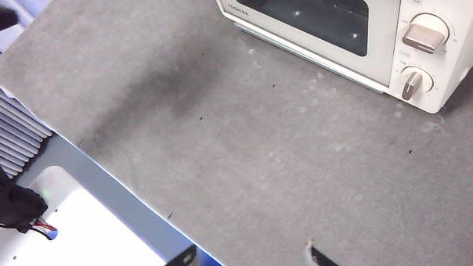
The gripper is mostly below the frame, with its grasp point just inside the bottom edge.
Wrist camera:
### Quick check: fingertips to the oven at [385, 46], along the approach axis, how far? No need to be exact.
approx. 12 inches

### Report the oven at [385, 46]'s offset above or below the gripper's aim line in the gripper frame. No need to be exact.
up by 3 inches

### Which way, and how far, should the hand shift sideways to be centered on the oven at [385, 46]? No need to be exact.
right by 6 inches

